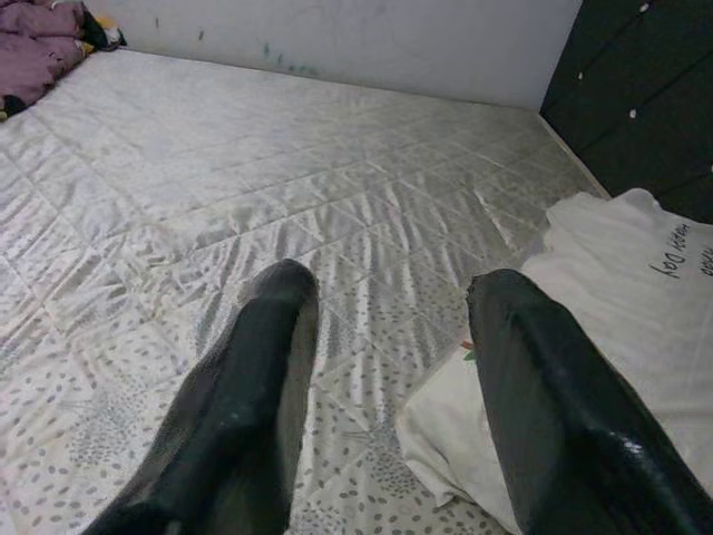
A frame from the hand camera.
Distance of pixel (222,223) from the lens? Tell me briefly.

The depth is 73.4 cm.

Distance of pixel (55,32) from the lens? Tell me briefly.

The depth is 113.9 cm.

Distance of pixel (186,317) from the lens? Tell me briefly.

The depth is 57.8 cm.

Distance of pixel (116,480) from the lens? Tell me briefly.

The depth is 42.1 cm.

